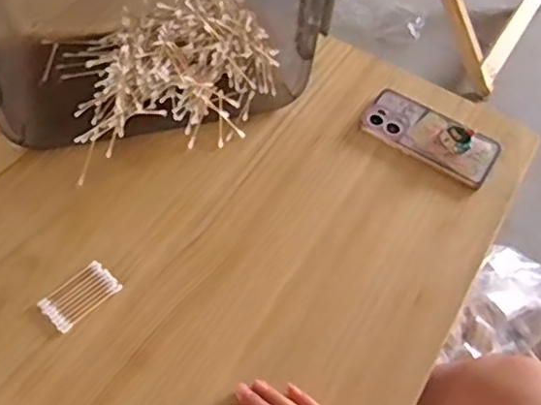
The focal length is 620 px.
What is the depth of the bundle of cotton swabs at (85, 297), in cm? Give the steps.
Opposite edges: (48, 321), (110, 271)
Real size across the view ≈ 8.0 cm
Size in the image = √((110 - 48)² + (321 - 271)²) = 80 px
Distance from the camera = focal length · real size / size in the image = 620 · 8.0 / 80 = 62.0 cm
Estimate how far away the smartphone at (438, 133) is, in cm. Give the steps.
Opposite edges: (368, 104), (491, 168)
Real size across the view ≈ 16.9 cm
Size in the image = √((491 - 368)² + (168 - 104)²) = 139 px
Distance from the camera = focal length · real size / size in the image = 620 · 16.9 / 139 = 75.4 cm
